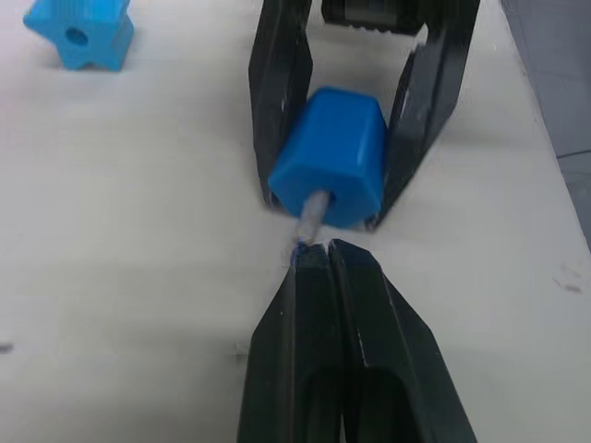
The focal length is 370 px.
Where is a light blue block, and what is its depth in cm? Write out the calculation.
Location: (90, 31)
Endpoints: (42, 35), (132, 35)
Span in pixels = 132 − 42 = 90 px
Physical span ≈ 3.4 cm
Depth = focal length × physical span / span in pixels = 370 × 3.4 / 90 = 14.0 cm
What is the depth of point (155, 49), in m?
0.160
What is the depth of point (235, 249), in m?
0.112
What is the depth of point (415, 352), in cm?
6.1
